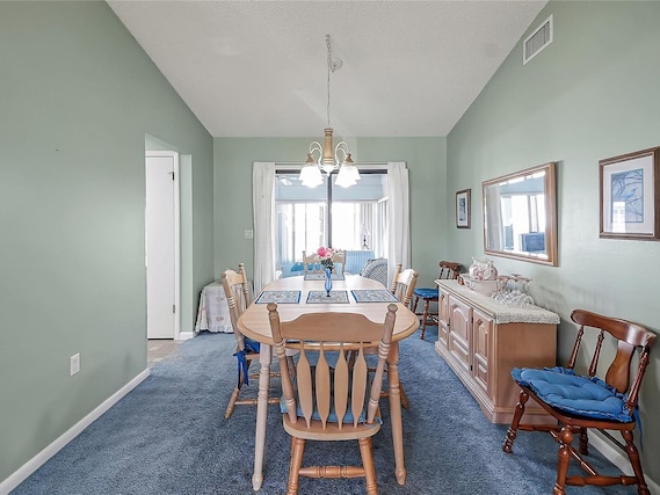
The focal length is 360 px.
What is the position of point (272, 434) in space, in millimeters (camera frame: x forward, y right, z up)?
(2215, -354, -1145)

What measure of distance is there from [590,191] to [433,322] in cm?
272

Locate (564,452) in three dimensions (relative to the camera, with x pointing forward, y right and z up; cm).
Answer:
(156, 104, -91)

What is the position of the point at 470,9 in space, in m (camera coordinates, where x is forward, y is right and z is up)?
(2.68, 1.06, 1.80)

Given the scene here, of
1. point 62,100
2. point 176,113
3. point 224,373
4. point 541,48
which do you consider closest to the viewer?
point 62,100

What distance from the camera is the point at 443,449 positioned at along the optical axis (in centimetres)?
203

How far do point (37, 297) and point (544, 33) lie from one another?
3.66 meters

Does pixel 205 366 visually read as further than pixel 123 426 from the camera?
Yes

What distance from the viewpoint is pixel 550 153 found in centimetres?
248

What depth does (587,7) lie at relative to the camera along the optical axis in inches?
82.1

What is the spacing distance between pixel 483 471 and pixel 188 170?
391 cm

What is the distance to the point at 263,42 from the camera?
3.10 m

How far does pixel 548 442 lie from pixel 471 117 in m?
3.27

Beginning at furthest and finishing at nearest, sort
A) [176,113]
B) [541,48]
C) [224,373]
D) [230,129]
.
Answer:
[230,129]
[176,113]
[224,373]
[541,48]

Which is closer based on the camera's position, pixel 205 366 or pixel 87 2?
pixel 87 2

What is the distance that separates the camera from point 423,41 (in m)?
3.03

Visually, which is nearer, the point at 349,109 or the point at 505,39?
the point at 505,39

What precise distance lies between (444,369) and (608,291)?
160cm

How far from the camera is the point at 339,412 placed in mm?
1514

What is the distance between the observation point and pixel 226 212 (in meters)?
4.95

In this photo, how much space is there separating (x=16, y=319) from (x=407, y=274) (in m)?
2.30

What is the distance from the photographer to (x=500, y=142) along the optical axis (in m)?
3.27

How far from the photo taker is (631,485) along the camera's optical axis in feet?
5.51
